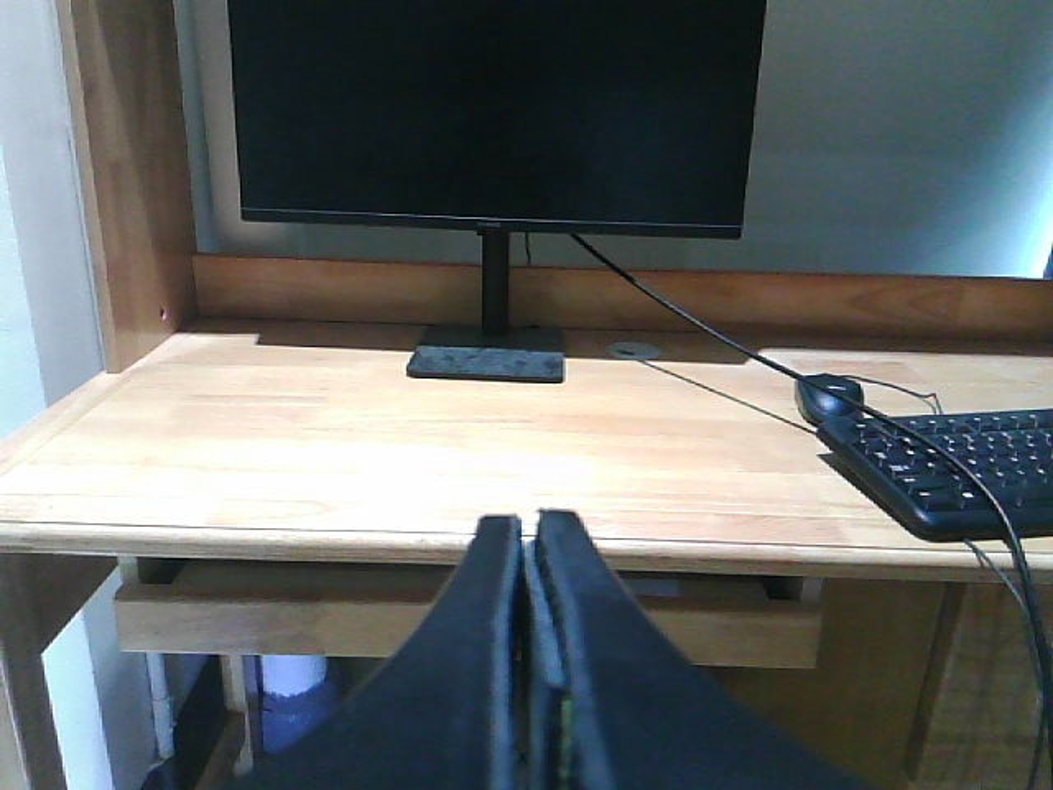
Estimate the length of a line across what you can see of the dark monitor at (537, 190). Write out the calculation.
Physical span ≈ 53.0 cm
Edges: (239, 190), (746, 190)
Span in pixels = 746 - 239 = 507 px
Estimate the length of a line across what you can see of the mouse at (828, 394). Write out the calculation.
Physical span ≈ 5.9 cm
Edges: (797, 405), (857, 385)
Span in pixels = √((857 - 797)² + (405 - 385)²) = 63 px
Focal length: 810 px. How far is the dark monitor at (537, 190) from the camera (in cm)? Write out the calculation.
Distance = focal length · physical span / span in pixels = 810 · 53.0 / 507 = 84.7 cm
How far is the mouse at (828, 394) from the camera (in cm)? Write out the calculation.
Distance = focal length · physical span / span in pixels = 810 · 5.9 / 63 = 75.9 cm
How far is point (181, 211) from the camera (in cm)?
99.2
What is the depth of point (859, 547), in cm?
58.1
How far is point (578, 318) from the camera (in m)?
1.055
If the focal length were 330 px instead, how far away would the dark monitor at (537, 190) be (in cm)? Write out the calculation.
Distance = focal length · physical span / span in pixels = 330 · 53.0 / 507 = 34.5 cm
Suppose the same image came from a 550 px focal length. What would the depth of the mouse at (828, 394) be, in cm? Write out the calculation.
Distance = focal length · physical span / span in pixels = 550 · 5.9 / 63 = 51.5 cm
